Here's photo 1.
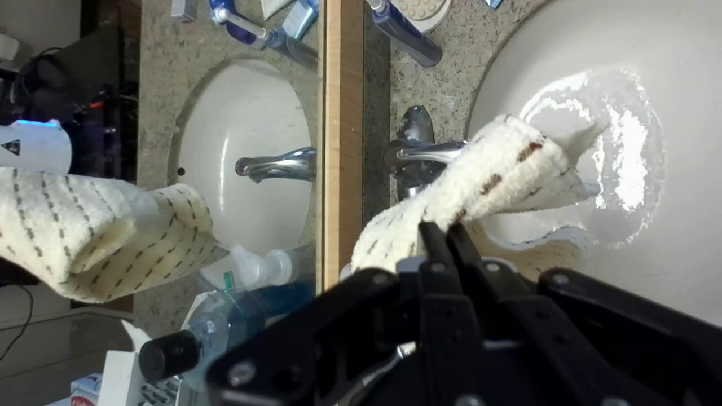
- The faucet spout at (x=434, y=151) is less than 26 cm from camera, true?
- no
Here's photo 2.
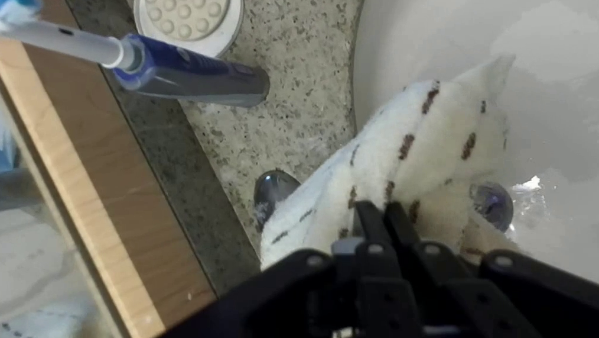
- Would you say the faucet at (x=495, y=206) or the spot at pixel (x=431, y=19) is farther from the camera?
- the spot at pixel (x=431, y=19)
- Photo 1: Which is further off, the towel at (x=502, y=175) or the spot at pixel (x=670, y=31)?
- the spot at pixel (x=670, y=31)
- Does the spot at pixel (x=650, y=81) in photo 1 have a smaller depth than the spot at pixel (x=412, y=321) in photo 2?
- no
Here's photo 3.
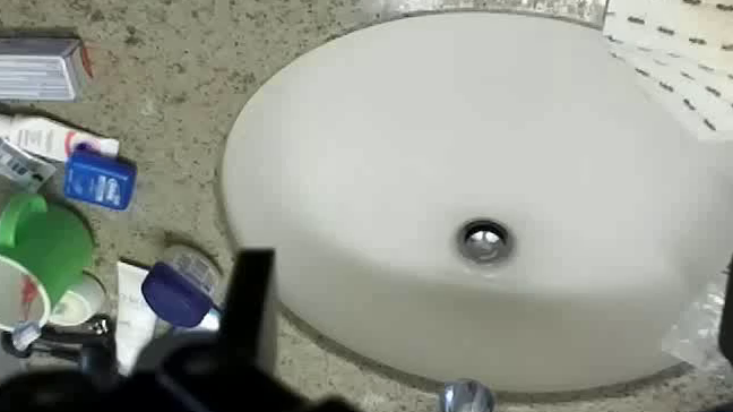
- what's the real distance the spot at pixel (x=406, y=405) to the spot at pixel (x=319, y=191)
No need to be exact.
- about 21 cm
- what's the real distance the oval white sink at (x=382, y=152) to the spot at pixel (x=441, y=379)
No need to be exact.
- about 22 cm
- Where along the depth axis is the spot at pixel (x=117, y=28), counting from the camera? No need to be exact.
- about 58 cm
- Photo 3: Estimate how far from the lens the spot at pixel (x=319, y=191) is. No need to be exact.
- about 67 cm
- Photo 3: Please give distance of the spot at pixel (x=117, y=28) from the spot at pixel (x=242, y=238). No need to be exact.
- about 20 cm
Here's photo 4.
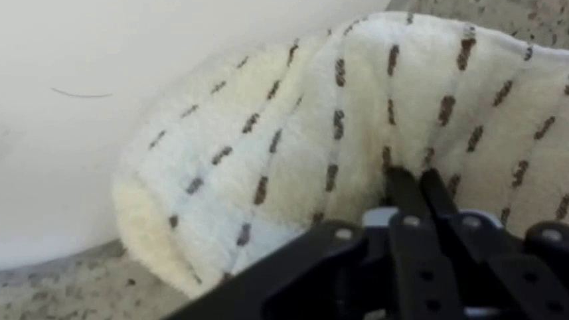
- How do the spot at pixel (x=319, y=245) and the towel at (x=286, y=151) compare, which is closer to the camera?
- the spot at pixel (x=319, y=245)
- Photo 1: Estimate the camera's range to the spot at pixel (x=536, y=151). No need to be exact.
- about 16 cm
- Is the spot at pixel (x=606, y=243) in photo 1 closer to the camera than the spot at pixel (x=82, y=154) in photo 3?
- yes
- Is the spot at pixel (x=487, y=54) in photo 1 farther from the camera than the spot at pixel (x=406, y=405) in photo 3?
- no
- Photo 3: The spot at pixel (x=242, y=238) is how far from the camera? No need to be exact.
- about 69 cm
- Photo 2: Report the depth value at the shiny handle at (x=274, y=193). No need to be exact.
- about 34 cm
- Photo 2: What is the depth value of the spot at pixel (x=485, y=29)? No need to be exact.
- about 33 cm
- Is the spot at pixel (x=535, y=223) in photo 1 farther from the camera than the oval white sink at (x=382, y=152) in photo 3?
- no
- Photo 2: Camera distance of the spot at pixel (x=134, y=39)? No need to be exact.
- about 19 cm
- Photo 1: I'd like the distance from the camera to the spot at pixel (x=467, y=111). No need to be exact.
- about 54 cm
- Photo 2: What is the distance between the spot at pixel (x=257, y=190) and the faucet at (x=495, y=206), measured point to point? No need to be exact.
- about 18 cm
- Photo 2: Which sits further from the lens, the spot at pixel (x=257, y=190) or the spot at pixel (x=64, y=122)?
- the spot at pixel (x=257, y=190)
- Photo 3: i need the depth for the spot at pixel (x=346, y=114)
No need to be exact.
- about 62 cm
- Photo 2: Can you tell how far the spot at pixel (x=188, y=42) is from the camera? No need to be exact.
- about 34 cm
